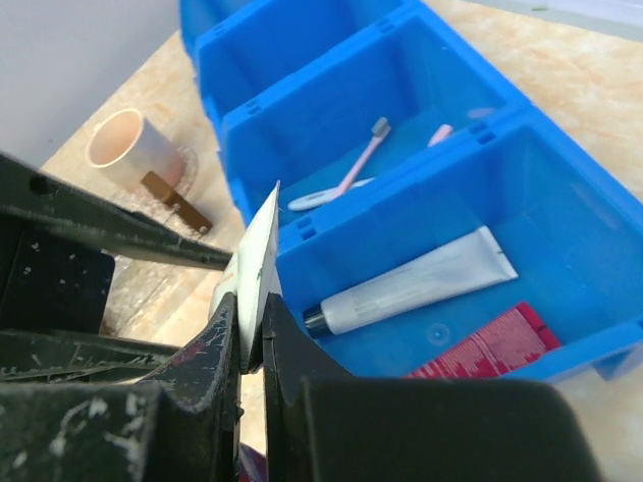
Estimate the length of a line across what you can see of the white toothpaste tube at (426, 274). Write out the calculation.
Real size ≈ 16.5 cm
Edge pixels: (306, 313), (501, 251)
Size in the image = √((501 − 306)² + (313 − 251)²) = 205 px
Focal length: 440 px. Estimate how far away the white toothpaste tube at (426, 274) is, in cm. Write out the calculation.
Distance from the camera = focal length × real size ÷ size in the image = 440 × 16.5 ÷ 205 = 35.4 cm
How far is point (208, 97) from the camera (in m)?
0.543
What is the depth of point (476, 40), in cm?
47.6
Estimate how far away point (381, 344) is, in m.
0.368
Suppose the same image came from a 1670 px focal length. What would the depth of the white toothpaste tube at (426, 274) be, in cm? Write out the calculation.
Distance from the camera = focal length × real size ÷ size in the image = 1670 × 16.5 ÷ 205 = 134.4 cm
